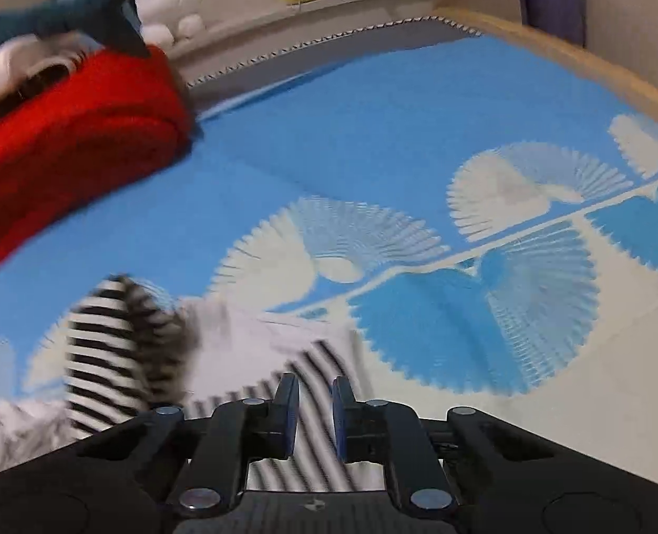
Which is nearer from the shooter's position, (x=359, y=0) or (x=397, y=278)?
(x=397, y=278)

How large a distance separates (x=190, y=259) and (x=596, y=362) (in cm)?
46.9

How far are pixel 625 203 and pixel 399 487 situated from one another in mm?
475

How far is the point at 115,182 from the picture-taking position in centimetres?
69.9

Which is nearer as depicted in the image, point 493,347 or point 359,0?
point 493,347

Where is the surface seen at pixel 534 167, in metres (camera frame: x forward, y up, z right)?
(0.446, 0.132, 0.265)

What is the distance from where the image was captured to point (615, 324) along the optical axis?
279mm

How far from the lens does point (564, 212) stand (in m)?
0.384

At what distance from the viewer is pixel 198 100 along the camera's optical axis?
3.055 ft

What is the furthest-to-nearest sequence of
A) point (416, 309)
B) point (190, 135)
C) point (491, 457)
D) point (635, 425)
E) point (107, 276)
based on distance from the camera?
point (190, 135) → point (107, 276) → point (416, 309) → point (635, 425) → point (491, 457)

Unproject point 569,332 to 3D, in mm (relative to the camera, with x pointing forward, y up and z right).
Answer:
(289, -53, 208)

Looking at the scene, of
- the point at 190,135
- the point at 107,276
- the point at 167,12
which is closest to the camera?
the point at 107,276

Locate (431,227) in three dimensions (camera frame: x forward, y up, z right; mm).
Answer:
(417, 44, 112)

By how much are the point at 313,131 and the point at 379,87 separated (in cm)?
18.9

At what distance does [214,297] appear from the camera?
1.404ft

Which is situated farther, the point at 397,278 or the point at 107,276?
the point at 107,276

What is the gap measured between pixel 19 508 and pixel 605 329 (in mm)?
381

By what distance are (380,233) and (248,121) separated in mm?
468

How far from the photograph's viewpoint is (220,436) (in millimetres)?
75

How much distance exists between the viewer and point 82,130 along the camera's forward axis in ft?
1.896

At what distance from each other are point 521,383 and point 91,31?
983mm

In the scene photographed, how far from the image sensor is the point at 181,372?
36.5 cm

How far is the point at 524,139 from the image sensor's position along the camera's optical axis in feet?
1.615
